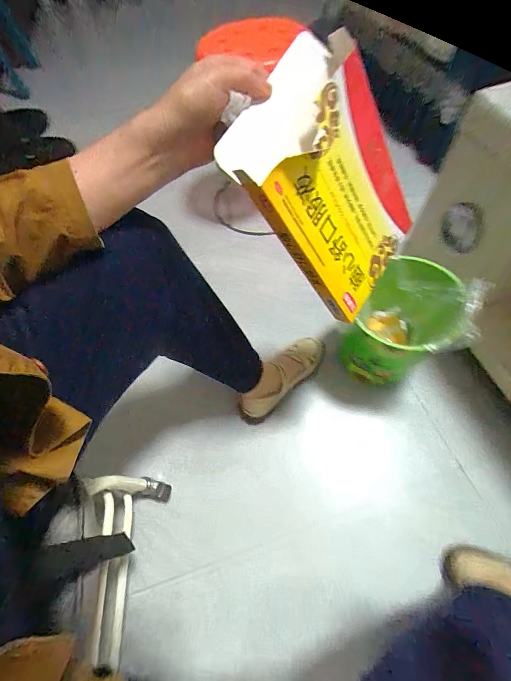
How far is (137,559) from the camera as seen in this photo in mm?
574

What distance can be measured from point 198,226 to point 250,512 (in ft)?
2.72

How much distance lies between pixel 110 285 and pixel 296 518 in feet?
1.79

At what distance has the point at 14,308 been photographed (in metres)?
0.30

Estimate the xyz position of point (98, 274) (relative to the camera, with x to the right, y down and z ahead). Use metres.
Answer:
(-0.166, -0.069, 0.322)

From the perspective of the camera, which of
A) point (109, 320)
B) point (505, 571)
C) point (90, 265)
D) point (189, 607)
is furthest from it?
point (189, 607)

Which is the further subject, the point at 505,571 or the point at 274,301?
the point at 274,301

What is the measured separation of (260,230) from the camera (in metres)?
0.97

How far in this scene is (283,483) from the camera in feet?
2.08

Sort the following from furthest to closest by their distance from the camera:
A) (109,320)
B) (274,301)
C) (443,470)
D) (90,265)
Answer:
(274,301)
(443,470)
(109,320)
(90,265)

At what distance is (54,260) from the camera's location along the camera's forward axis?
0.955 feet

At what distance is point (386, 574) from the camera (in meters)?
0.54

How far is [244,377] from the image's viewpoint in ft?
1.94

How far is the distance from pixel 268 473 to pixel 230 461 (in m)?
0.09

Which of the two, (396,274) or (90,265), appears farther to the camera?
(396,274)

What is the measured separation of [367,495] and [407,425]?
0.17m

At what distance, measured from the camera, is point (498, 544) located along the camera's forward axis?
553 mm

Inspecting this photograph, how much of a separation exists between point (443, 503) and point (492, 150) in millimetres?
634

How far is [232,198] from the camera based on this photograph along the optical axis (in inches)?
41.05

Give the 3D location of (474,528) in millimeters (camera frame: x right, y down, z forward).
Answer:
(411, 351, 569)

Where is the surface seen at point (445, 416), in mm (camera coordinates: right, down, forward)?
(420, 168, 672)

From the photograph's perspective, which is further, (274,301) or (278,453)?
(274,301)

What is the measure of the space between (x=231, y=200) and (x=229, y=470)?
0.87 m
